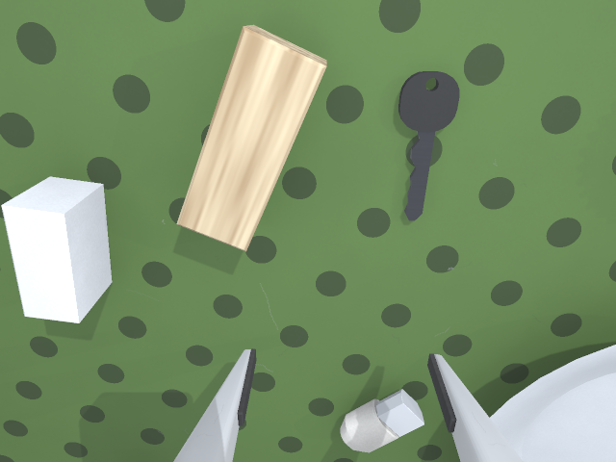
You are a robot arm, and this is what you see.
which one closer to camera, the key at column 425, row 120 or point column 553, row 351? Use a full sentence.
Of the key at column 425, row 120 and point column 553, row 351, the lower depth value goes to the key at column 425, row 120.
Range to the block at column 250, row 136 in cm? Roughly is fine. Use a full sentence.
Looking through the camera, the block at column 250, row 136 is about 13 centimetres away.
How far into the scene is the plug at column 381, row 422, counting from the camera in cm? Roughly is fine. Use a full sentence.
The depth of the plug at column 381, row 422 is 19 centimetres.
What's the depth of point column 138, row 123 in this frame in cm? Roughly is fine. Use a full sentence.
From the lens, point column 138, row 123 is about 15 centimetres away.
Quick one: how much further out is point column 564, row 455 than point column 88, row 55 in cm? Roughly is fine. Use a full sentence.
Along the optical axis, point column 564, row 455 is offset behind point column 88, row 55 by 7 centimetres.
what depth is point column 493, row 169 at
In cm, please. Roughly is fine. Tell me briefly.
The depth of point column 493, row 169 is 15 centimetres.
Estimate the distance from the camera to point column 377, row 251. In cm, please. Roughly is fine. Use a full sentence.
Point column 377, row 251 appears at a camera distance of 16 centimetres.
